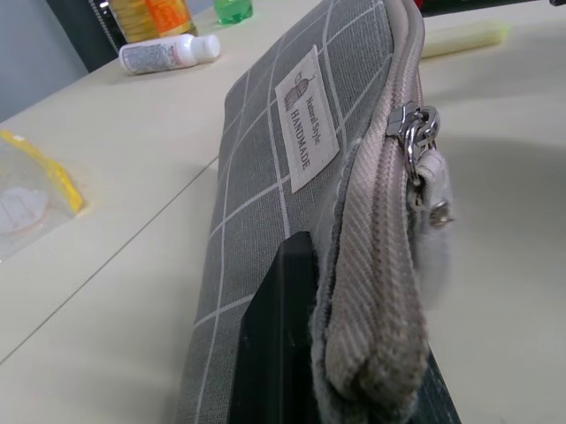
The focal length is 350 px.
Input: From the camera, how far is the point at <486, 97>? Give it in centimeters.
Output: 23.6
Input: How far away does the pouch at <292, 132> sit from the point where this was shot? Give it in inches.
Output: 5.1
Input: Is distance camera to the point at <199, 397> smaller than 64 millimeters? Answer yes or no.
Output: no
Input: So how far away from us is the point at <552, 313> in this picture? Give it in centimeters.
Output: 12.5
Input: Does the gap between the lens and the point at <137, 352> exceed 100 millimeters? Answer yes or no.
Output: yes
